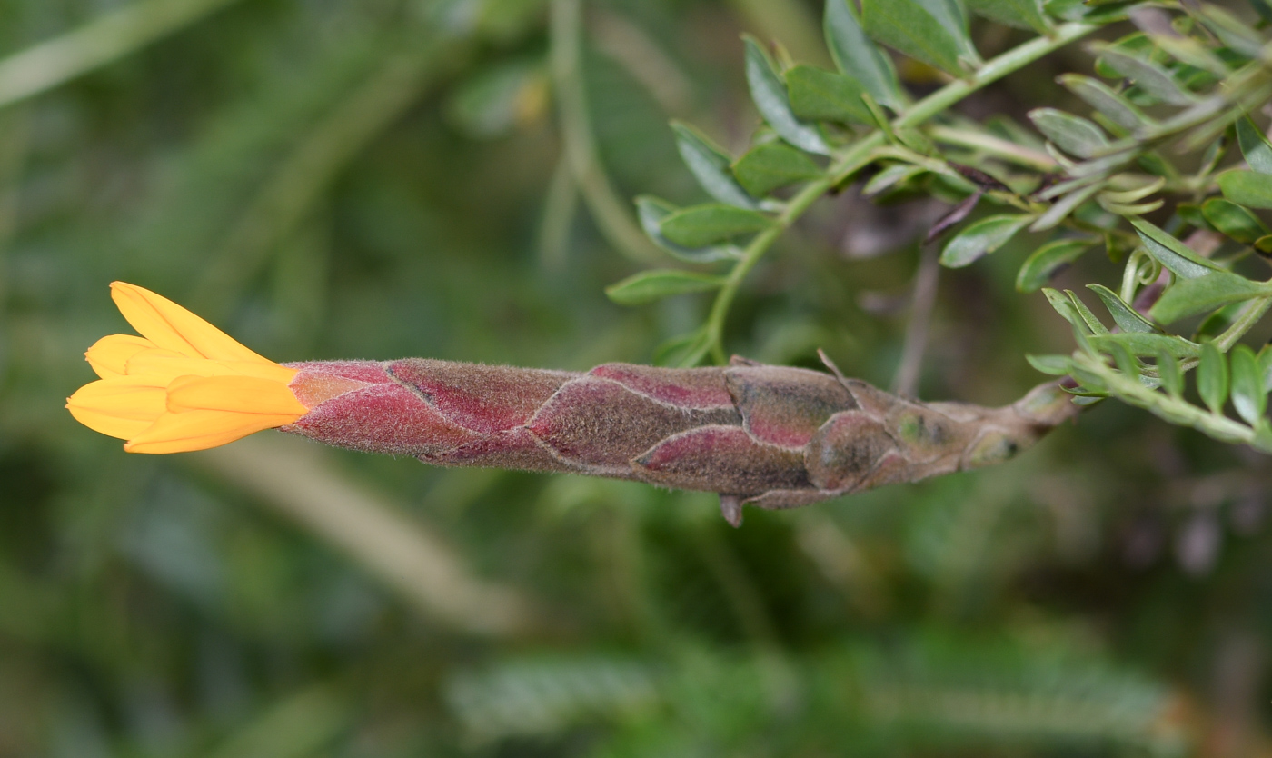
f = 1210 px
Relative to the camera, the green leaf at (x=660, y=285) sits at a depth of 11 cm.
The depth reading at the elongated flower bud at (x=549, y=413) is 9 cm.
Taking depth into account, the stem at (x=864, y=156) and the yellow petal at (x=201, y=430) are 5 cm apart.
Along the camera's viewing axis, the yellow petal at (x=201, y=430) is 8 cm out.
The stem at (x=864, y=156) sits 10 cm from the camera.
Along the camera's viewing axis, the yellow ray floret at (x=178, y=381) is 8 cm out.
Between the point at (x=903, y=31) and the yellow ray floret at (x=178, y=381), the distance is 6 cm.
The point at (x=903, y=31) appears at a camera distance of 9 cm.
